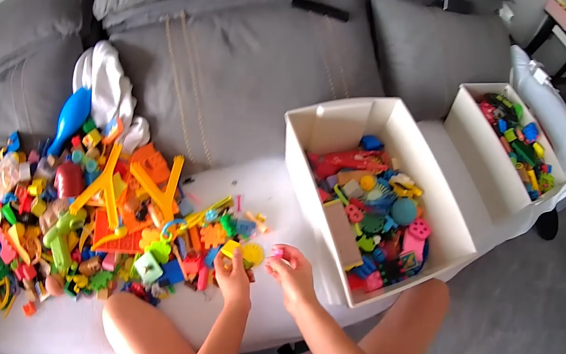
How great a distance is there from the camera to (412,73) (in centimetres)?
80.1

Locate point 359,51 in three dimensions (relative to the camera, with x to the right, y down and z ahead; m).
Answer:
(0.216, -0.343, 0.726)

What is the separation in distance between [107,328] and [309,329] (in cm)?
40.6

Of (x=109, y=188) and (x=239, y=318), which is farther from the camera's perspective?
(x=109, y=188)

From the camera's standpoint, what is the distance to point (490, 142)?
2.150ft

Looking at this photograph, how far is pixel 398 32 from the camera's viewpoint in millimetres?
780

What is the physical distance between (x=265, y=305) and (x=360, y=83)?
0.594 meters

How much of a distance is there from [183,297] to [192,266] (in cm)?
7.3

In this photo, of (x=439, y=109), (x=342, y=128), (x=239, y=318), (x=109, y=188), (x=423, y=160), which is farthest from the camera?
(x=439, y=109)

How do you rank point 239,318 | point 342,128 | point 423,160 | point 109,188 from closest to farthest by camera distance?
point 239,318, point 109,188, point 423,160, point 342,128

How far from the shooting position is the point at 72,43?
21.56 inches

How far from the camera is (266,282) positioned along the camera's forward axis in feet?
1.854

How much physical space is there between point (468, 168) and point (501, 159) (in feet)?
0.555

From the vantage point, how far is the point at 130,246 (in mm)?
574

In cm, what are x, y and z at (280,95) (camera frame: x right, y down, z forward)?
(-0.4, -19.0, 66.5)

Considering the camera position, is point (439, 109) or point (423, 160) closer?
point (423, 160)

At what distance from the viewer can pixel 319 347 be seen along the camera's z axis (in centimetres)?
39.0

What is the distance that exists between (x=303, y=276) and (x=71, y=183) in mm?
513

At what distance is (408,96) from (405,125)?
238mm

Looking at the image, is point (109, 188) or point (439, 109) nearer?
point (109, 188)

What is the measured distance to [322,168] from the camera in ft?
2.347

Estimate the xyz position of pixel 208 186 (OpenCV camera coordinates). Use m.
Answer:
(-0.186, 0.023, 0.712)

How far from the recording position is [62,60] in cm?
53.5
